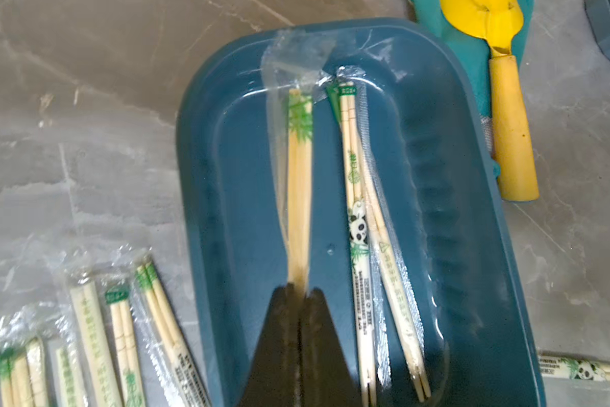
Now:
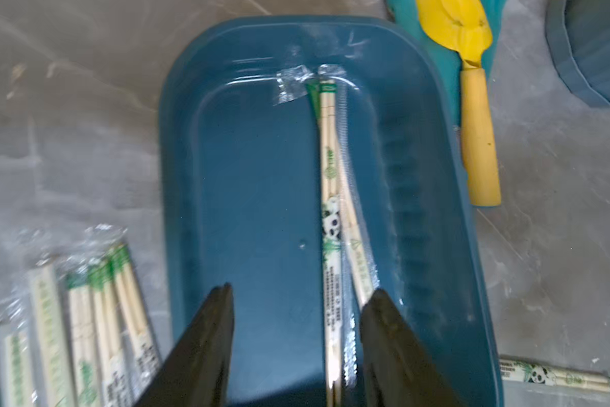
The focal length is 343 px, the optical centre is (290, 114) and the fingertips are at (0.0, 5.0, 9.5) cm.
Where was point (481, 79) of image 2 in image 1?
[512, 67]
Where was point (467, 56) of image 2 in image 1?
[496, 43]
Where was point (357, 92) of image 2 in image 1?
[378, 91]
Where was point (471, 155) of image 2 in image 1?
[504, 148]
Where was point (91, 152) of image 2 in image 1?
[120, 173]
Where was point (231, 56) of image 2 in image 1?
[247, 69]
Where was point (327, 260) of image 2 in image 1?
[356, 265]
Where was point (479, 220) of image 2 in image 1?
[515, 215]
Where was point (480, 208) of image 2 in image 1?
[516, 202]
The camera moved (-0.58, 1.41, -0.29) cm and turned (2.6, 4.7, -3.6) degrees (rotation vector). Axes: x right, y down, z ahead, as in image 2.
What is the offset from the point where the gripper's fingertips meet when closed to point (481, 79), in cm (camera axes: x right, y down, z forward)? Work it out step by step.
In image 1: (512, 67)
Lens distortion: small
With the camera's turn undone = (512, 67) rotated by (-2.6, -4.7, 3.6) degrees = (475, 97)
Disparity in y = 97 − 79 = 18 px
Pixels from centre = 97 − 114 = -17 px
Depth = (focal length × move down − pixels from centre × move ahead) ÷ disparity = (343 × 1.41 − (-17) × (-0.29)) ÷ 18 = (483.63 − 4.93) ÷ 18 = 478.7 ÷ 18 = 26.6 cm
Right of the camera ≈ 14.8 cm
Down from the camera ≈ -2.5 cm
Offset = (right, down, depth) − fingertips = (14.8, -2.5, 26.6) − (0.0, 5.0, 9.5) = (14.8, -7.5, 17.1) cm
Is that point where the fingertips would close? no
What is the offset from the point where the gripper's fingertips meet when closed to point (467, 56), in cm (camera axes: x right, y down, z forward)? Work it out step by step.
In image 1: (496, 43)
Lens distortion: small
With the camera's turn undone = (496, 43) rotated by (-2.6, -4.7, 3.6) degrees = (461, 73)
Disparity in y = 73 − 56 = 17 px
Pixels from centre = 73 − 114 = -41 px
Depth = (focal length × move down − pixels from centre × move ahead) ÷ disparity = (343 × 1.41 − (-41) × (-0.29)) ÷ 17 = (483.63 − 11.89) ÷ 17 = 471.74 ÷ 17 = 27.7 cm
Right of the camera ≈ 14.3 cm
Down from the camera ≈ -4.4 cm
Offset = (right, down, depth) − fingertips = (14.3, -4.4, 27.7) − (0.0, 5.0, 9.5) = (14.3, -9.4, 18.2) cm
Is that point where the fingertips would close? no
